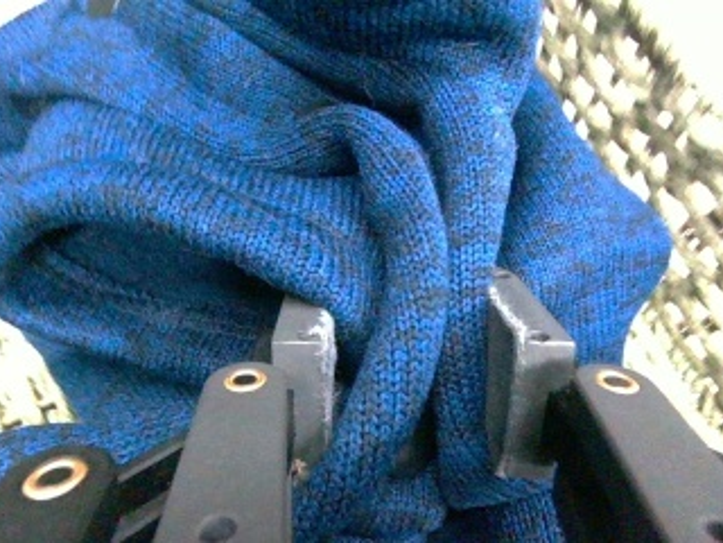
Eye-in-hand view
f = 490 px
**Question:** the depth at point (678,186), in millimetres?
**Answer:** 136 millimetres

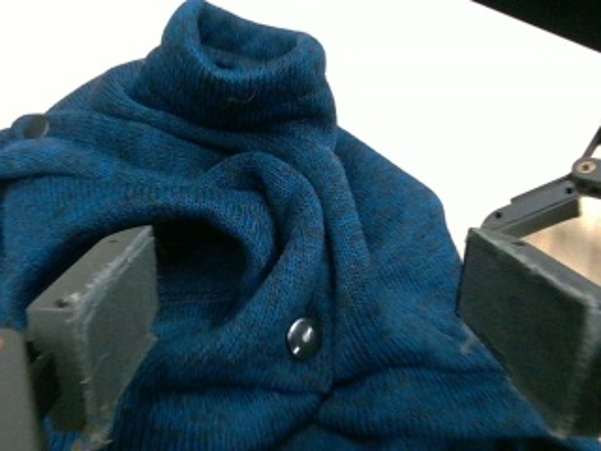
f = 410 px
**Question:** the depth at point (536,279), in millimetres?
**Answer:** 78 millimetres

